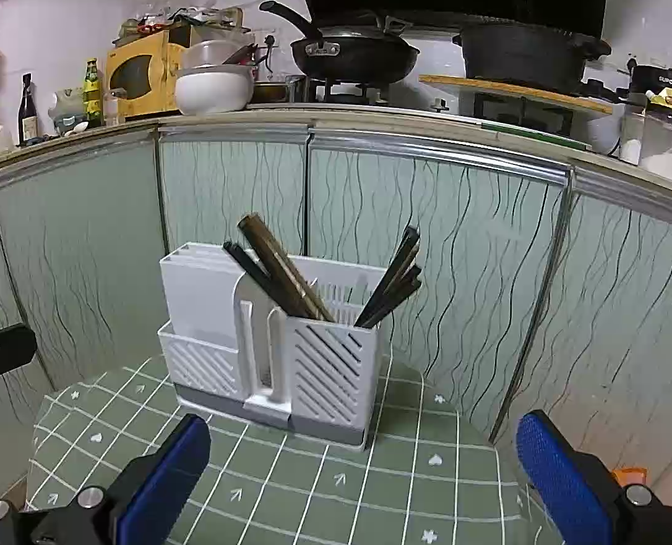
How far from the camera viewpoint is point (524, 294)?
571mm

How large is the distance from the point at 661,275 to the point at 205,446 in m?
0.634

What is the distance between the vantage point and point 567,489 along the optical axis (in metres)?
0.068

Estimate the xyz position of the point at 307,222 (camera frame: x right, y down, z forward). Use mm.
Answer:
(-54, -97, 729)

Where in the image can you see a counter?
[427, 148]

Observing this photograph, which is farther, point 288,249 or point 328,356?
point 288,249

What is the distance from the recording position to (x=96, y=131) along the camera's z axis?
68.8 centimetres

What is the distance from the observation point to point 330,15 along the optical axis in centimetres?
104.1

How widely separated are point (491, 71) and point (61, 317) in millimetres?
1082

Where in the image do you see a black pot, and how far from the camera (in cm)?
[532,52], 59.8 cm

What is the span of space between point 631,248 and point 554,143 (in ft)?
0.645

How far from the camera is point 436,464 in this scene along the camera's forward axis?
1.191 ft

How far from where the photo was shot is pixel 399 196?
625 millimetres

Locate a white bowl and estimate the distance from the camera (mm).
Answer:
(213, 89), 739 mm

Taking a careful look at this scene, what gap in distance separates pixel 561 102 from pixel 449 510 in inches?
27.78

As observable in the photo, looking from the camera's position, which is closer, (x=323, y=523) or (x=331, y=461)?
(x=323, y=523)

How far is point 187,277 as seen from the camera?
1.214 ft

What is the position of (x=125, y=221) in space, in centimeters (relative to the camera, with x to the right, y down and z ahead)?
(-52.0, -13.8, 83.7)

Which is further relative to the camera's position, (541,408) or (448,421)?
(541,408)

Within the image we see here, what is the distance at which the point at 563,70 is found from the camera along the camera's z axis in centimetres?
59.9
